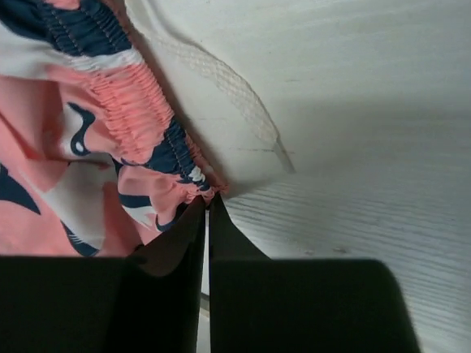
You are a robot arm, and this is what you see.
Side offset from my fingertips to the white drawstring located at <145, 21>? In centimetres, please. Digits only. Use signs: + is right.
-2.0
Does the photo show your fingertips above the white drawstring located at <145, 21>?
no
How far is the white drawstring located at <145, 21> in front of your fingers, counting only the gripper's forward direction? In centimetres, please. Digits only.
2.3
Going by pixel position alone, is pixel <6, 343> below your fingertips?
yes
